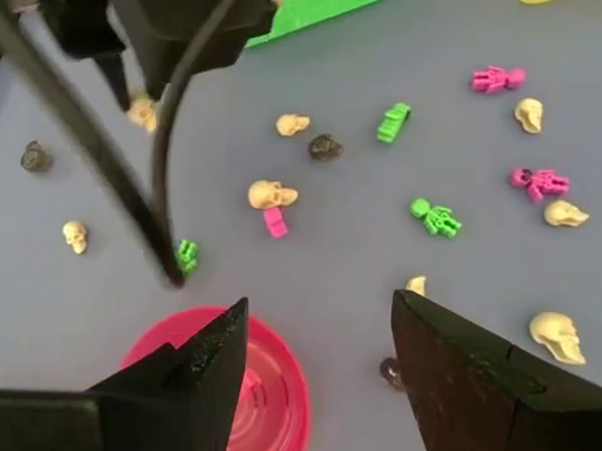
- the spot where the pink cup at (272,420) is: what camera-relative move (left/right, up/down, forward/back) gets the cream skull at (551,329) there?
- Left: 16.6 cm, down: 6.4 cm and forward: 2.4 cm.
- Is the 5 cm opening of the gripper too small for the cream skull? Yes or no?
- No.
